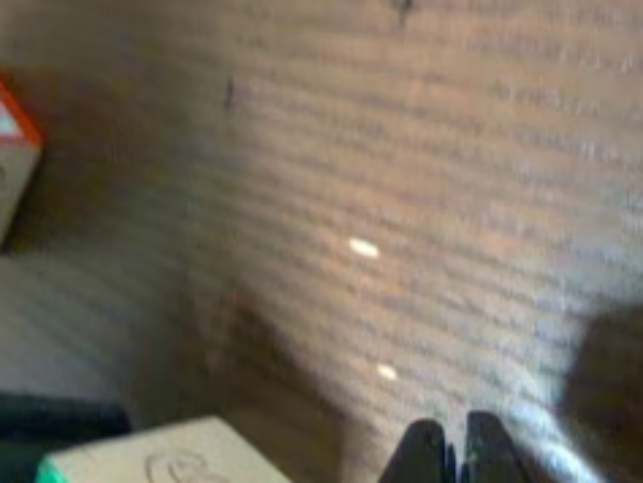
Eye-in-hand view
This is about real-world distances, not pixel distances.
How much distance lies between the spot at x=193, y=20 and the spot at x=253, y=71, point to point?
It's about 1.8 centimetres.

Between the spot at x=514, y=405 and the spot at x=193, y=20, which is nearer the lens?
The closer one is the spot at x=514, y=405.

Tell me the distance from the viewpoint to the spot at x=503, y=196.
I'd say 11.2 centimetres.

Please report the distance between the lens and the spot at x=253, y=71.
The depth is 14.4 centimetres.

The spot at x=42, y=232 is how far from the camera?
Approximately 18.7 centimetres.

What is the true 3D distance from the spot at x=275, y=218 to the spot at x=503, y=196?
Close to 4.2 centimetres.

